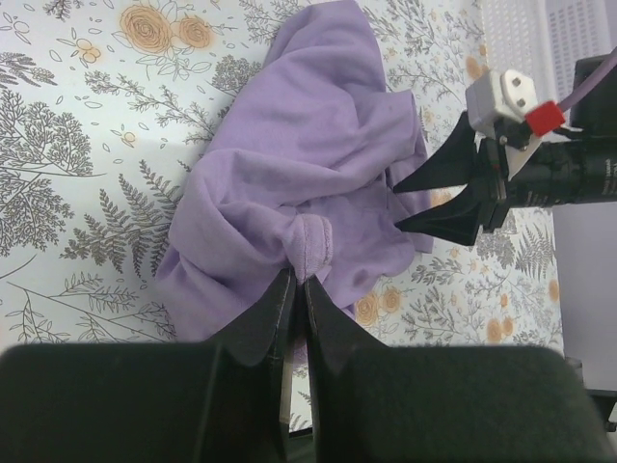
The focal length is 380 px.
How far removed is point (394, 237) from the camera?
42.3 centimetres

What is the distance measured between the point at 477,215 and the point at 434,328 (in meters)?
0.190

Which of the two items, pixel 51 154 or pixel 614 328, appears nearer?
pixel 51 154

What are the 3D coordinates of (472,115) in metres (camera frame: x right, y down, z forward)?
(0.127, -0.089, 0.278)

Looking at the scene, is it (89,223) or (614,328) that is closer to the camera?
(89,223)

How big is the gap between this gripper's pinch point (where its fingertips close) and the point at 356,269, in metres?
0.236

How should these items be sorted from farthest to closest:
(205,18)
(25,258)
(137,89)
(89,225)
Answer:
(205,18), (137,89), (89,225), (25,258)

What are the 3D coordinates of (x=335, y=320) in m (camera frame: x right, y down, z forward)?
(0.009, 0.021, 0.095)

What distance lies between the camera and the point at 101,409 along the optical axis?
0.030 m

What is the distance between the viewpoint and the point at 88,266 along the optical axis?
0.260m

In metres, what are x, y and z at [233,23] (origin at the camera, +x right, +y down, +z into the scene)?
(-0.062, -0.196, 0.348)

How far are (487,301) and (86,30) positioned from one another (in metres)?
0.560

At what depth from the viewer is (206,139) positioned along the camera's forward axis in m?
0.321

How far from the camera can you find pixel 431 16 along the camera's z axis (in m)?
0.537

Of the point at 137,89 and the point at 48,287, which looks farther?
the point at 137,89

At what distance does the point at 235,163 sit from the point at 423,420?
273mm

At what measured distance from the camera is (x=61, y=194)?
255mm

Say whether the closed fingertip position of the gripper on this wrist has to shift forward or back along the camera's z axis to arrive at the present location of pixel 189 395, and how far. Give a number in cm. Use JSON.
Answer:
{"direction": "back", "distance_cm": 11.4}

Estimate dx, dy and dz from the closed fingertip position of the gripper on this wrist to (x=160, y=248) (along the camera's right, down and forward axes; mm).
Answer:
(-106, -8, 140)

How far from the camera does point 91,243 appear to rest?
263mm

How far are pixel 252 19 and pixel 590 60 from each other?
0.289 metres

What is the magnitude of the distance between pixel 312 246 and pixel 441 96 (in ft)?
1.547

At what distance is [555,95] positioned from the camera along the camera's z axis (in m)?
0.707

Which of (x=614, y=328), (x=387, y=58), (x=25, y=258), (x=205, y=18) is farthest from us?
(x=614, y=328)

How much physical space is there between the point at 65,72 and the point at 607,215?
2.678 ft

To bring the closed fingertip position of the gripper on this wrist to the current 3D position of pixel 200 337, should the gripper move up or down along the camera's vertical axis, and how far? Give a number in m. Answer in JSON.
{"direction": "down", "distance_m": 0.053}

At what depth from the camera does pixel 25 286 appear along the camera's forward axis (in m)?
0.239
